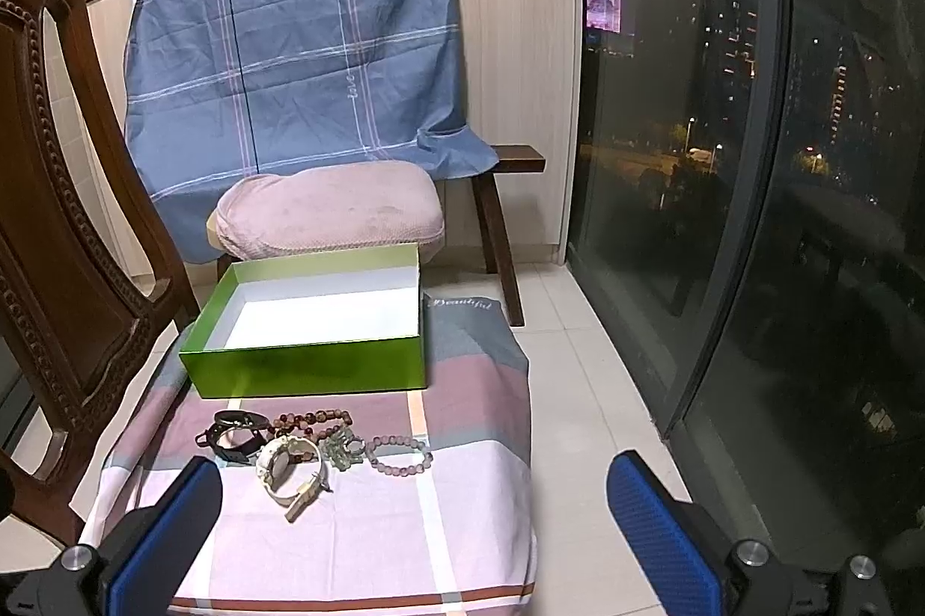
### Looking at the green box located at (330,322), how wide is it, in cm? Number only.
29.2

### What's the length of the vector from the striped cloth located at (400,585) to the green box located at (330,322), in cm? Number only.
36.8

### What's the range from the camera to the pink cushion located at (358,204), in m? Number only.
0.735

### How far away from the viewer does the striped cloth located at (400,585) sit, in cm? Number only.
32.2

